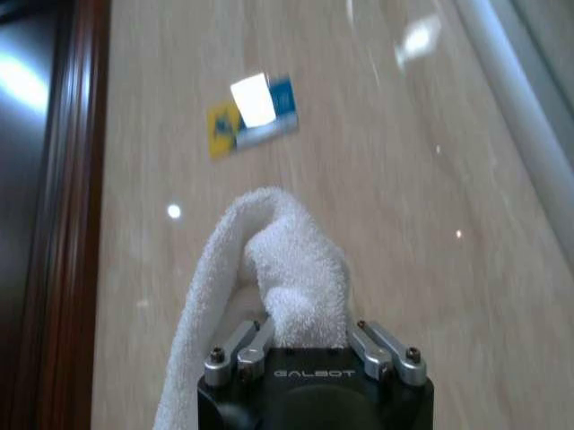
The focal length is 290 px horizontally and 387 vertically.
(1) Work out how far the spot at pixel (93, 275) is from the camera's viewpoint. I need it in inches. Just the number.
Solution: 14
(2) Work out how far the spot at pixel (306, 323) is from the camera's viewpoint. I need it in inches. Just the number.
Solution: 6
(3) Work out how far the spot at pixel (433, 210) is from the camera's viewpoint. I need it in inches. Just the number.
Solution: 13
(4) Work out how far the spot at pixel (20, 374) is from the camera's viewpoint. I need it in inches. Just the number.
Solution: 12
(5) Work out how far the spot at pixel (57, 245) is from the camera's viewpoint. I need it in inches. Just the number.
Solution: 14
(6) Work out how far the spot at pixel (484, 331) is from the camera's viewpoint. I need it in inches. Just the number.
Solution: 11
